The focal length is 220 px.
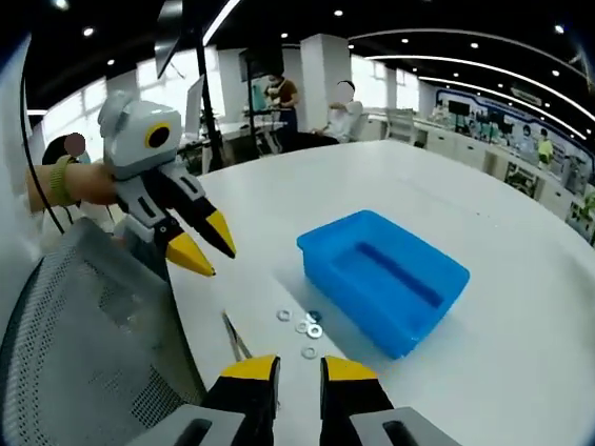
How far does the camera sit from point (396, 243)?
10.23 inches

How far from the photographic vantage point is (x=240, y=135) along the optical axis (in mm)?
1933

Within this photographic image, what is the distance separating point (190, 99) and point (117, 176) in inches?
33.46

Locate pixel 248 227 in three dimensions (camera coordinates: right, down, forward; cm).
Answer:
(-8.5, 0.7, 37.5)

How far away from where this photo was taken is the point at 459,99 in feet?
14.743

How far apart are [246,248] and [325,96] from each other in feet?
11.995

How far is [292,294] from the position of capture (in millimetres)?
245

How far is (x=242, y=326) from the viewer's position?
8.15 inches

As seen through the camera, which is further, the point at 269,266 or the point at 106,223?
the point at 106,223

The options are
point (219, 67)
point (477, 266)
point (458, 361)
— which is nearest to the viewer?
point (458, 361)

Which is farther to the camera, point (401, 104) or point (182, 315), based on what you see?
point (401, 104)

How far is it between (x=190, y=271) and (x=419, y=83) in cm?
752.4

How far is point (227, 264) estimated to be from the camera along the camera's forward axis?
0.294m

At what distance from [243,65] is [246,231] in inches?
76.84

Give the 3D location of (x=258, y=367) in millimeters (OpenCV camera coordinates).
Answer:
(-17, 60, 78)

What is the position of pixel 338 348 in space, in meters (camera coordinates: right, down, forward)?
(0.039, 0.116, 0.181)

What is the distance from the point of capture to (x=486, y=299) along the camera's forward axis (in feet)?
0.663

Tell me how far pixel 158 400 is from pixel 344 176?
1.949 ft

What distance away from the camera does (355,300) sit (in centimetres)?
18.8

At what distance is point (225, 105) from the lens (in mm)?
3695

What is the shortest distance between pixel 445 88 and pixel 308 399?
7777 mm

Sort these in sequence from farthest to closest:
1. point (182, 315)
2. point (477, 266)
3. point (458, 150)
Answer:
point (458, 150) → point (477, 266) → point (182, 315)

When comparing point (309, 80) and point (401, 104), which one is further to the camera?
point (401, 104)
